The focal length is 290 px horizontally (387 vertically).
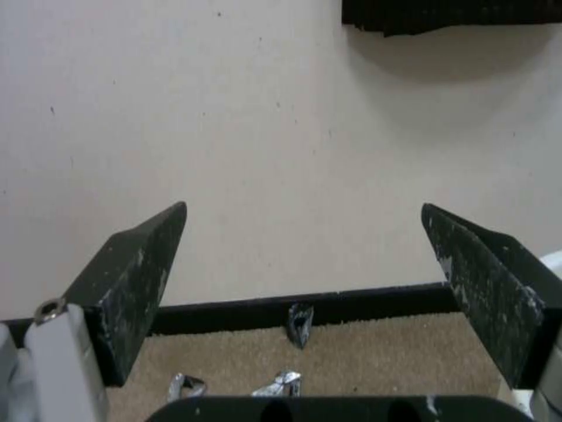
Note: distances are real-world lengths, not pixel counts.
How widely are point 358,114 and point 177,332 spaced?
47.1 centimetres

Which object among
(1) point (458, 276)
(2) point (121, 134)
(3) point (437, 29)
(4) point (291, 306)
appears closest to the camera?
(1) point (458, 276)

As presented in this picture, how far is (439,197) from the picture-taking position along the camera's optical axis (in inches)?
19.30

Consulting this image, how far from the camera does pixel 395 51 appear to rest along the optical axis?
0.400 meters

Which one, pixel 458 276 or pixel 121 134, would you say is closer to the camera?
pixel 458 276

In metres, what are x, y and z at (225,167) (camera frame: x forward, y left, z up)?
(0.475, 0.090, 0.057)

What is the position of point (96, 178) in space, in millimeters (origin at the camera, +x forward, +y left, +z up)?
(483, 313, 45)

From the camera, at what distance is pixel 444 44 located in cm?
39.4

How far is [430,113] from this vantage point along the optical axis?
432mm

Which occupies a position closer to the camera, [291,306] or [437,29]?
[437,29]

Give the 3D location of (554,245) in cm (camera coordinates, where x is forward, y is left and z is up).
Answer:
(52.1, -50.7, -4.4)

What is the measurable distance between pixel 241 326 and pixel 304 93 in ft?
1.210

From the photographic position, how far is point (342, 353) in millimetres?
536

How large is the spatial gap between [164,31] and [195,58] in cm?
4.7

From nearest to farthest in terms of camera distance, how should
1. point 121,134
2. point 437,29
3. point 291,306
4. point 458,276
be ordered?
1. point 458,276
2. point 437,29
3. point 121,134
4. point 291,306

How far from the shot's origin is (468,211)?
49.9 centimetres

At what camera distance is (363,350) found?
21.12 inches

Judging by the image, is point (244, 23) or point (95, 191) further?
point (95, 191)

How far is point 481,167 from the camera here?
18.30 inches

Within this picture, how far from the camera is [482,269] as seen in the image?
0.300 feet

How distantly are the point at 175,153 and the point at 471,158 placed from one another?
0.482 meters

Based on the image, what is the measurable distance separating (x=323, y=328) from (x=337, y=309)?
40 mm

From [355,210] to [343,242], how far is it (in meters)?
0.054
